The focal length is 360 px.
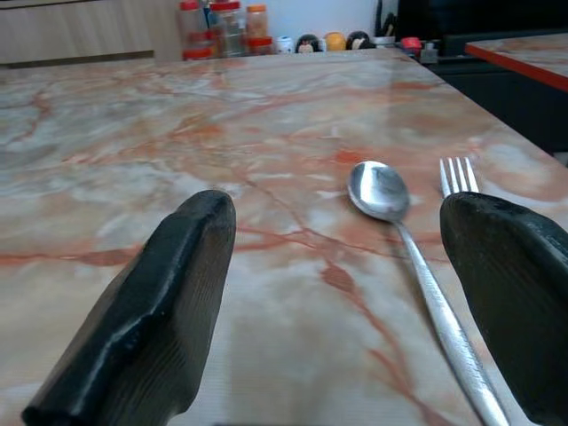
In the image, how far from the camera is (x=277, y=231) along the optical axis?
216 millimetres

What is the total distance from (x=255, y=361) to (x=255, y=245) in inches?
3.01

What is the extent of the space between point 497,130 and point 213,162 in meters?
0.257

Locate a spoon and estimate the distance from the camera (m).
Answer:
(382, 190), 0.216 m

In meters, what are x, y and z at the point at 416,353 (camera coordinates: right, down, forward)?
(0.050, 0.056, 0.137)

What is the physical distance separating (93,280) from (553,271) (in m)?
0.197

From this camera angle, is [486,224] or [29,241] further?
[29,241]

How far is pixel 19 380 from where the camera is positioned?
14.1 centimetres

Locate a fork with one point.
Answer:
(462, 185)

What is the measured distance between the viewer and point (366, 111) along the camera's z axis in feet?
1.310

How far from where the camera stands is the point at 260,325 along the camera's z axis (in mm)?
155

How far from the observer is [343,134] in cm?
34.5

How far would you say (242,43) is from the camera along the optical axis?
4.377 ft

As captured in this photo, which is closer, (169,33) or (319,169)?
(319,169)

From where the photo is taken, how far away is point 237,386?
0.429 feet

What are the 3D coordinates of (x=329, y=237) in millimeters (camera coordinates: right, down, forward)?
(25, 17, 206)

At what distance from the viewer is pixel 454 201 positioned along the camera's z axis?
0.311 feet

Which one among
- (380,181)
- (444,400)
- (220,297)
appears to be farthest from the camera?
(380,181)

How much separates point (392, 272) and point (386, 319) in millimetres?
31
